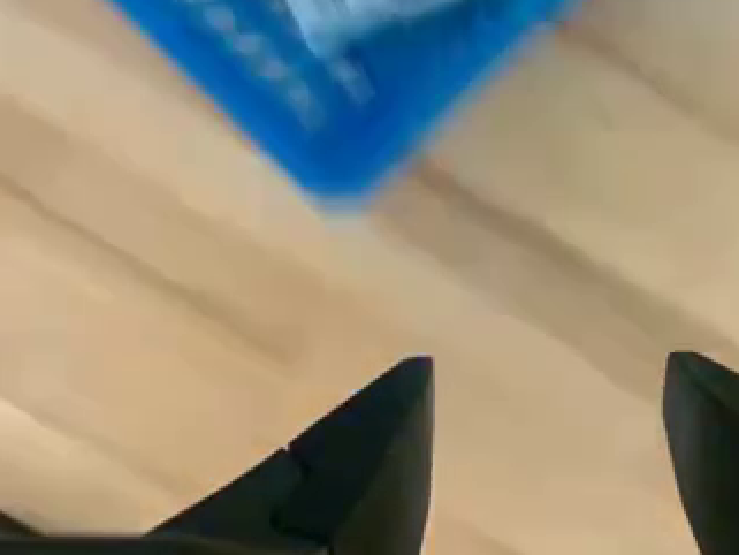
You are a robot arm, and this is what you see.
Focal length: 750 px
Looking at the spot at 611,219 and the spot at 26,392, the camera sits closer to the spot at 611,219.
Comparing the spot at 576,305 and the spot at 28,470, the more distant object is the spot at 28,470.
The Euclidean distance from the spot at 576,305 to the spot at 337,284 measures 6.6 cm.
As far as I can tell, the spot at 341,229 is 20.6 cm from the camera.
As far as I can tell, the spot at 314,236 is 20.9 cm from the camera.
